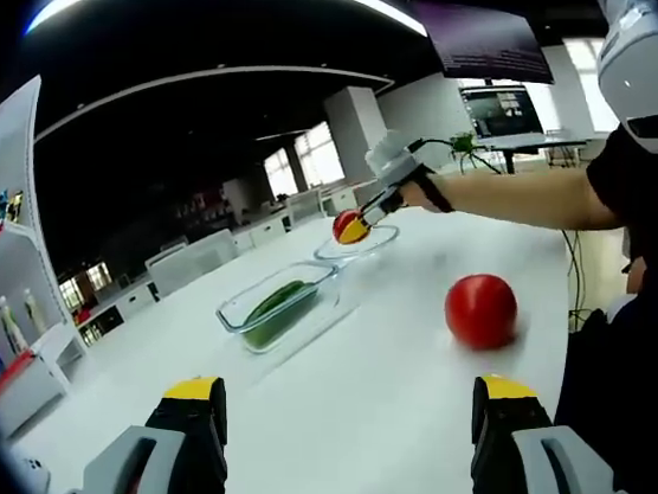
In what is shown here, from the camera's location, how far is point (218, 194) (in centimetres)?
388.8

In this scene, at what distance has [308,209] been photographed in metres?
2.932

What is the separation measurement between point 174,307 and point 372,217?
73.3 cm

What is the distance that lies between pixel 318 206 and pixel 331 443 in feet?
9.550

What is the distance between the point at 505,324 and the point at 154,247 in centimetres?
404.2

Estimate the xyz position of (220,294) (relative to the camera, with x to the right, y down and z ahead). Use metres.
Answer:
(-0.318, 0.134, 0.675)

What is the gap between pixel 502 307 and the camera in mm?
174

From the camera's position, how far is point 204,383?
0.292 ft

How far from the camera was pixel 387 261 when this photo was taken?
501mm

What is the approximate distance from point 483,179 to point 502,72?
708 mm

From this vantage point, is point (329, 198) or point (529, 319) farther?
point (329, 198)

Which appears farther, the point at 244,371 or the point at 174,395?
the point at 244,371

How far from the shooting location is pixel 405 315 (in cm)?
30.5

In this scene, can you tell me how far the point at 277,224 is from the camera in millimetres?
2725

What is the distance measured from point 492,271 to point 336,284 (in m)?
0.279

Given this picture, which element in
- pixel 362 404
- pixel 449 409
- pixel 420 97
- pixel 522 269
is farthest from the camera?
pixel 420 97

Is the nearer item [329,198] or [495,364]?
[495,364]

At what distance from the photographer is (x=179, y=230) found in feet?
11.095

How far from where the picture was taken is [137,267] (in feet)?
9.509

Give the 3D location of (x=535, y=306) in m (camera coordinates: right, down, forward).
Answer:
(0.235, 0.066, 0.208)

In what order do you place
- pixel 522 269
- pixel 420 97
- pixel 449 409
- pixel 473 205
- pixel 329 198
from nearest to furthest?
pixel 449 409
pixel 522 269
pixel 473 205
pixel 329 198
pixel 420 97

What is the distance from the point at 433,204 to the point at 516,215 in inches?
5.36

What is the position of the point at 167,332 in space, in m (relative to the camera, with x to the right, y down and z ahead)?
(-0.423, 0.213, 0.523)
